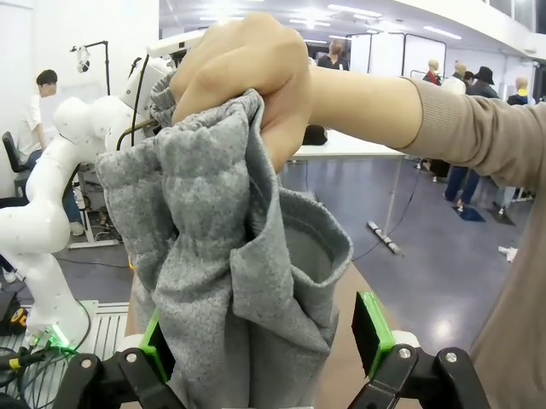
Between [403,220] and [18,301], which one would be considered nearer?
[18,301]

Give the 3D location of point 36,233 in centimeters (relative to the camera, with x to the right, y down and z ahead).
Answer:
(-47.4, 3.7, 49.3)

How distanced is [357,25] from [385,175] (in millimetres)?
3885

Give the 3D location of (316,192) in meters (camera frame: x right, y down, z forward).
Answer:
(0.462, -0.240, 3.265)

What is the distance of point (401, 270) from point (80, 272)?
2349 mm

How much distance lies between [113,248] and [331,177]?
2.531 m

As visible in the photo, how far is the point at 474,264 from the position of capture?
212.6cm

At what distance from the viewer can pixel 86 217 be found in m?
2.125

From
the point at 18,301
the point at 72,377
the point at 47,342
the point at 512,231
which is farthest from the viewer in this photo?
the point at 512,231

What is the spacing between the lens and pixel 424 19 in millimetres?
4003

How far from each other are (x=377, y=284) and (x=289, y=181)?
187.3 centimetres

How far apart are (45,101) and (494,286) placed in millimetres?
3449

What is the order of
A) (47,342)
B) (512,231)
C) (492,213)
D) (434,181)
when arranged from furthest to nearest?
(434,181), (492,213), (512,231), (47,342)

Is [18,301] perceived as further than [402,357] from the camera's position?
Yes

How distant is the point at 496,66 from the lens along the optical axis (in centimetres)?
445.3

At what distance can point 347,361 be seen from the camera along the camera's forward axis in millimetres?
546

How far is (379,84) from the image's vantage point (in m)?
0.256

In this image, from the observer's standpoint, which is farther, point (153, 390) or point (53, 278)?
point (53, 278)

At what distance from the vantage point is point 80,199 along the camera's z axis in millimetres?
2042

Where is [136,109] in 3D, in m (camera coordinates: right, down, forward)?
(-0.180, -0.141, 0.368)

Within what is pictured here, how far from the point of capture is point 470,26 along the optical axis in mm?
3513

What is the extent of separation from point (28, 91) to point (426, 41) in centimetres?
585.4

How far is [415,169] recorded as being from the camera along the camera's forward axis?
4.033 meters
